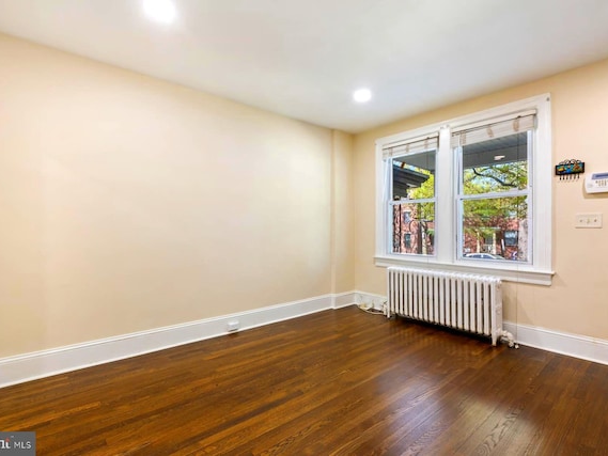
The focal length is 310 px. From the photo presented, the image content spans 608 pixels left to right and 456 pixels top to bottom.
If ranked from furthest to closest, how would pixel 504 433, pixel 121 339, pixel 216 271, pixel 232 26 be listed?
pixel 216 271, pixel 121 339, pixel 232 26, pixel 504 433

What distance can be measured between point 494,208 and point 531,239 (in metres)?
0.51

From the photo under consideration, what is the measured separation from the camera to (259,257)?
3886 mm

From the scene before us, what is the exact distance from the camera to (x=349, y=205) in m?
4.93

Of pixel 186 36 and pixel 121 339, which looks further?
pixel 121 339

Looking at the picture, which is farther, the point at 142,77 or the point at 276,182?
the point at 276,182

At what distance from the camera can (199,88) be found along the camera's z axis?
3299 mm

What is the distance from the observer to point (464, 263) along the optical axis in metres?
3.71

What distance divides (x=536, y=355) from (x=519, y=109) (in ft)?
8.09

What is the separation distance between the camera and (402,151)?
4.32 metres

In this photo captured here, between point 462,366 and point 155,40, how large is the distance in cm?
376

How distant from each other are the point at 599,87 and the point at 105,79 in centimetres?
449

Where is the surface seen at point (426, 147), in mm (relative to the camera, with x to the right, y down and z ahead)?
(1608, -1048, 4023)

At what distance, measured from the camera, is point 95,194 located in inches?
109

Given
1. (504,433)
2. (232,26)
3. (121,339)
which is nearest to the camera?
(504,433)

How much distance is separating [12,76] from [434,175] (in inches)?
172

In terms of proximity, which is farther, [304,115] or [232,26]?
[304,115]

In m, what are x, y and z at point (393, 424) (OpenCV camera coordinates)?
(0.56, 1.22, 1.90)

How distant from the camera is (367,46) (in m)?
2.54

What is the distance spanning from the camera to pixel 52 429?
186 cm

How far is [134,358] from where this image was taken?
9.51 ft

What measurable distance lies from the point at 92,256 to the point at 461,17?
11.6 ft

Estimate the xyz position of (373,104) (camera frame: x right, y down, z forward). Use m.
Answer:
(0.84, -1.50, 3.73)
